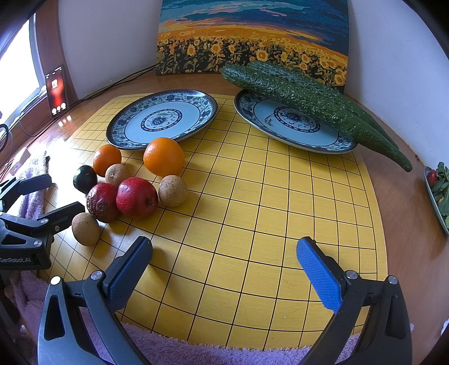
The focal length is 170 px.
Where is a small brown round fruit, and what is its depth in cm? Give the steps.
Pixel: (173, 188)
Edge pixels: (173, 175), (173, 206)
Apparent size = 206 − 175 = 31 px
Actual size ≈ 2.4 cm
Distance = focal length × actual size / apparent size = 170 × 2.4 / 31 = 13.2 cm
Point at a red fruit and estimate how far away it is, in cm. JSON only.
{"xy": [100, 200], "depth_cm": 10.3}
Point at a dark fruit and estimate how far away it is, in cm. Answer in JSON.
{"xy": [84, 178], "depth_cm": 12.4}
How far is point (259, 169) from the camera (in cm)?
15.7
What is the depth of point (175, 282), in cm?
9.8
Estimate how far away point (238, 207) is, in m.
0.13
